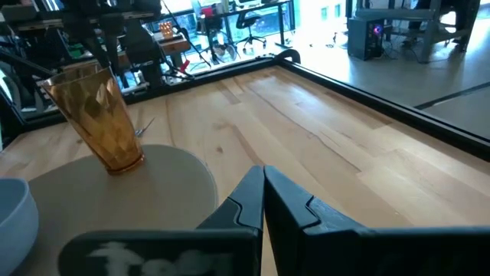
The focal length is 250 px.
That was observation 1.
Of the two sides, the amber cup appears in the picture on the left.
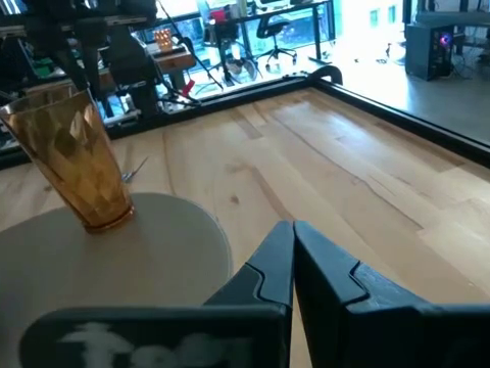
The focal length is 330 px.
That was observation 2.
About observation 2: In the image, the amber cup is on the left.
